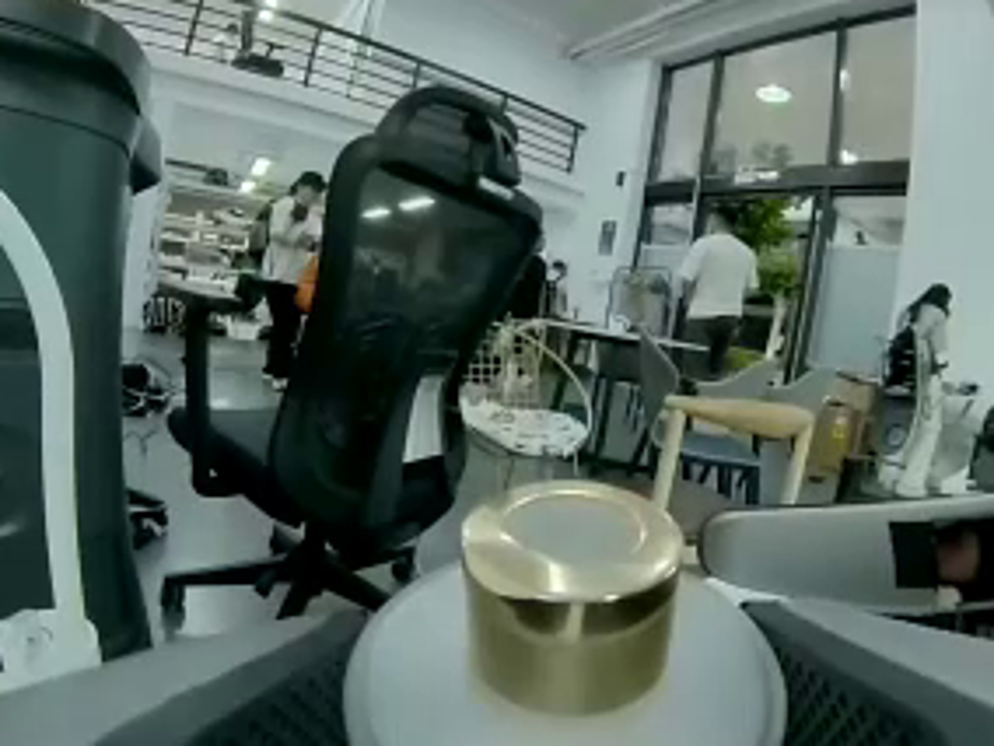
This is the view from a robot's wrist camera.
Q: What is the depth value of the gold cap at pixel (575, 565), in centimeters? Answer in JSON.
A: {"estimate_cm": 6.3}
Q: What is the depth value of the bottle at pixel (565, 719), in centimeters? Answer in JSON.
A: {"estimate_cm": 6.2}
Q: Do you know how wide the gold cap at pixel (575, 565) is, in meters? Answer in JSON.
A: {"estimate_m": 0.025}
